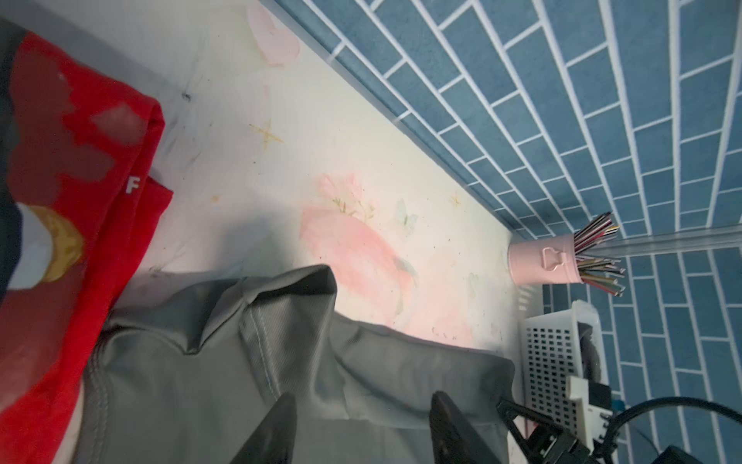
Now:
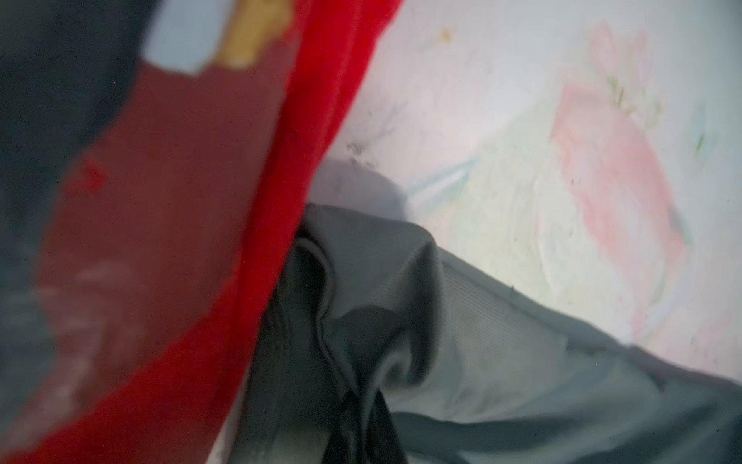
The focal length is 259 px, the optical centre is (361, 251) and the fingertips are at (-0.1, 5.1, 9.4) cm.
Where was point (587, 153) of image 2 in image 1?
[327, 240]
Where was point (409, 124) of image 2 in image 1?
[195, 248]
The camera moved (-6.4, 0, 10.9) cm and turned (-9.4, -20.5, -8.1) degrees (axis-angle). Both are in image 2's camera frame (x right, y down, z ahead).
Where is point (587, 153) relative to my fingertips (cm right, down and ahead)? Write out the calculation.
Same point in image 1: (327, 240)
Lens distortion: small
Corrected for the turn = (327, 240) rotated by (9.4, 20.5, 8.1) degrees = (426, 198)
Parallax in x = 426 - 587 = -161 px
Pixels from centre = 426 - 361 = 65 px
Depth = (focal length * move right - pixels from centre * move ahead) / parallax = (259 * (-6.4) - 65 * 10.9) / (-161) = (-1657.6 - 708.5) / (-161) = -2366.1 / (-161) = 14.7 cm
Right of the camera ~ 12.8 cm
Down from the camera ~ -5.2 cm
Offset = (right, down, depth) - fingertips = (12.8, -5.2, 14.7) - (-0.1, 5.1, 9.4) = (12.9, -10.3, 5.3) cm
Is that point where the fingertips would close? no
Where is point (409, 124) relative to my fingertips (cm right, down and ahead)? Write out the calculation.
Same point in image 1: (195, 248)
Lens distortion: small
Corrected for the turn = (195, 248) rotated by (9.4, 20.5, 8.1) degrees = (308, 194)
Parallax in x = 308 - 409 = -101 px
Pixels from centre = 308 - 361 = -53 px
Depth = (focal length * move right - pixels from centre * move ahead) / parallax = (259 * (-6.4) - (-53) * 10.9) / (-101) = (-1657.6 - (-577.7)) / (-101) = -1079.9 / (-101) = 10.7 cm
Right of the camera ~ 2.0 cm
Down from the camera ~ -4.9 cm
Offset = (right, down, depth) - fingertips = (2.0, -4.9, 10.7) - (-0.1, 5.1, 9.4) = (2.1, -10.0, 1.3) cm
Is that point where the fingertips would close? no
